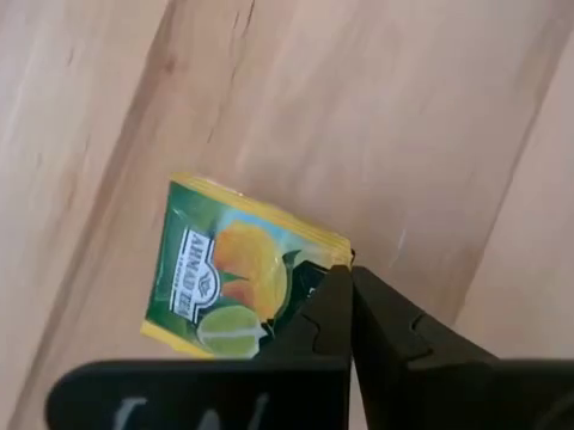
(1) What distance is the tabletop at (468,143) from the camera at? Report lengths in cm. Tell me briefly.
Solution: In camera coordinates, the tabletop at (468,143) has a depth of 13.1 cm.
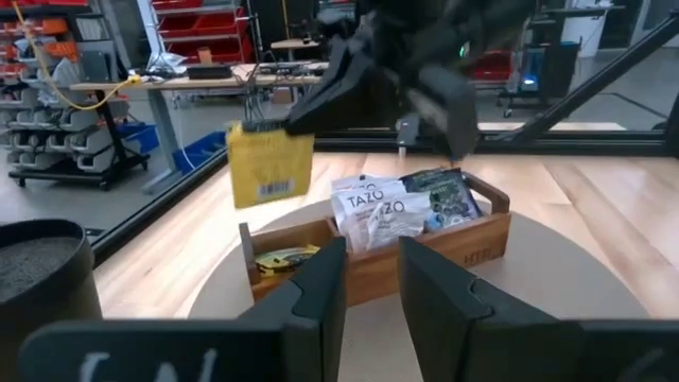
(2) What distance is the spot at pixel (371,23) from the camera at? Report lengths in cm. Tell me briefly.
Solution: In camera coordinates, the spot at pixel (371,23) has a depth of 25.1 cm.
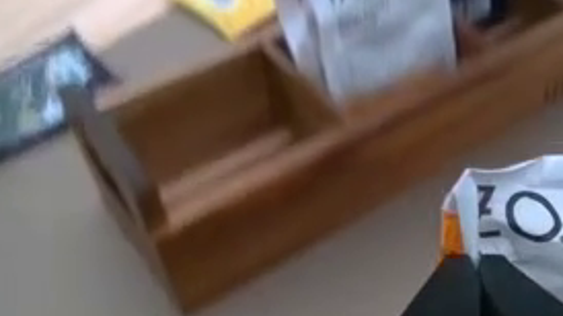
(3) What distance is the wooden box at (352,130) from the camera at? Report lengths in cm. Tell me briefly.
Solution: In camera coordinates, the wooden box at (352,130) has a depth of 24.6 cm.
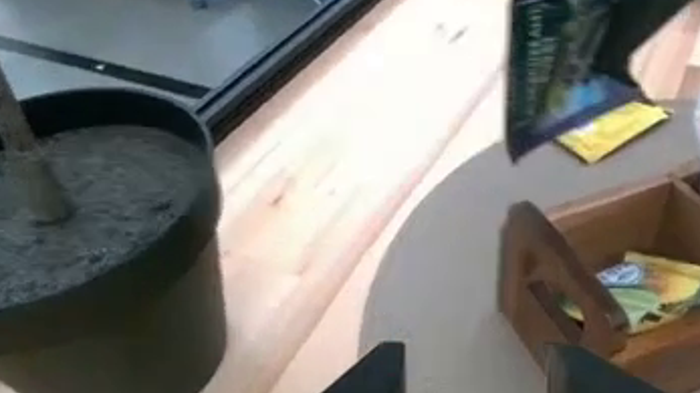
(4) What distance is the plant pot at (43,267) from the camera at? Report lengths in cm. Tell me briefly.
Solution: In camera coordinates, the plant pot at (43,267) has a depth of 22.7 cm.
